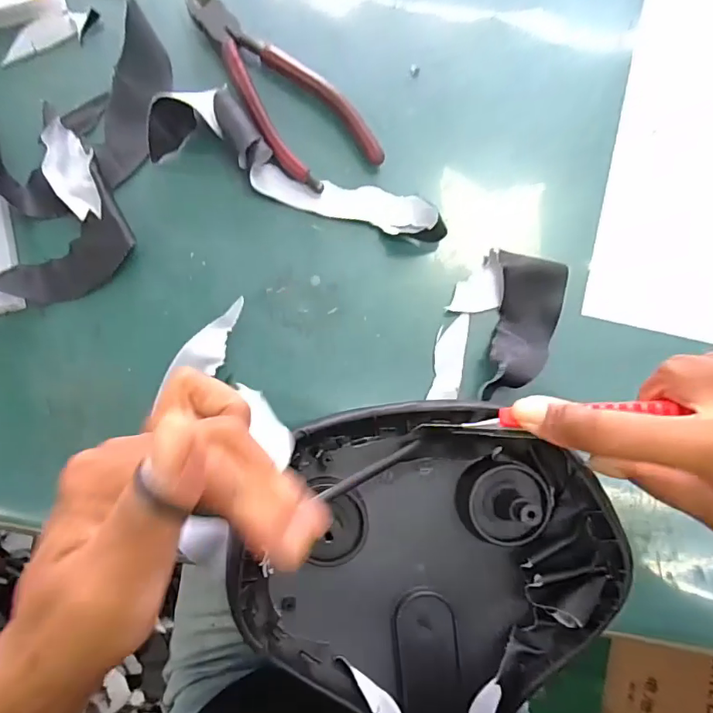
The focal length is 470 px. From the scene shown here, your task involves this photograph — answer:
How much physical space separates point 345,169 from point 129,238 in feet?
0.465

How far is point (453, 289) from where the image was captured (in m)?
0.310

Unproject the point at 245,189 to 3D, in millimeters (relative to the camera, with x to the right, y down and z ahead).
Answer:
(-72, -102, 310)

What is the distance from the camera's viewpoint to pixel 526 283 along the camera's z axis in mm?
307

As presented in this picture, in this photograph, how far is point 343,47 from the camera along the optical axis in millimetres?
338

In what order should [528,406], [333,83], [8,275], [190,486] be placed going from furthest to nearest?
1. [333,83]
2. [8,275]
3. [528,406]
4. [190,486]

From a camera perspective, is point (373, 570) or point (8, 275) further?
point (8, 275)

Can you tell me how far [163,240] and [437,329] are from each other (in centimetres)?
17.9

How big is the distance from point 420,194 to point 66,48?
250 mm

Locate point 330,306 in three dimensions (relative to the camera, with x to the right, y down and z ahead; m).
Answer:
(-0.018, -0.029, 0.302)

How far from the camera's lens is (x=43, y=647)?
12.0 cm

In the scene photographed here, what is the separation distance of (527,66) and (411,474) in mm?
274

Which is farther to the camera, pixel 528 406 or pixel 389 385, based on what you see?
pixel 389 385

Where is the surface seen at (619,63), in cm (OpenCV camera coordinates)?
(16.1, -17.8, 35.7)

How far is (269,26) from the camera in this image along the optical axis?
0.329 meters

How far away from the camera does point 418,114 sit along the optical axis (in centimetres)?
33.7

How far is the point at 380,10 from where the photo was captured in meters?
0.349

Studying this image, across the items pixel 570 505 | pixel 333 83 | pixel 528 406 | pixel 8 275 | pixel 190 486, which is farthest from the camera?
pixel 333 83

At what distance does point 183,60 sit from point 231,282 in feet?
0.492

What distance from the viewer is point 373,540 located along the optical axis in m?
0.232

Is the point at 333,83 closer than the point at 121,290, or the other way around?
the point at 121,290

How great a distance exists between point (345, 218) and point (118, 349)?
6.46 inches

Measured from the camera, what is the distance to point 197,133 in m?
0.312
